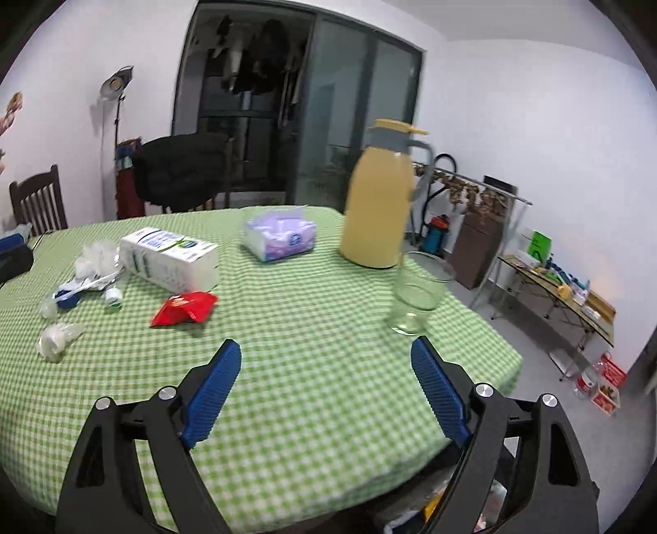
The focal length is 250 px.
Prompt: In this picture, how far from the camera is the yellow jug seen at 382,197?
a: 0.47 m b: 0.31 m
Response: a

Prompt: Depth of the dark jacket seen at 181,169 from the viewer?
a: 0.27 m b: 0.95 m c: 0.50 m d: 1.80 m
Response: b

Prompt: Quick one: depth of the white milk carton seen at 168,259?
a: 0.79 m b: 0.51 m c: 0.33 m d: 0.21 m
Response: c

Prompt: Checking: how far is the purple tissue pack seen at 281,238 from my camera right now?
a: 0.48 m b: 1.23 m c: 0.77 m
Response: a

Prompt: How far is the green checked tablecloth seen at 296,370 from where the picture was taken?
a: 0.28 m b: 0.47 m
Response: a

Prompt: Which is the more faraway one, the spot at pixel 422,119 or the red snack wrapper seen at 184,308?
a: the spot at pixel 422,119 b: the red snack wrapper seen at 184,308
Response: a

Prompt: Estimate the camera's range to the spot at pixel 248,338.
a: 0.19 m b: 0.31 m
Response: b

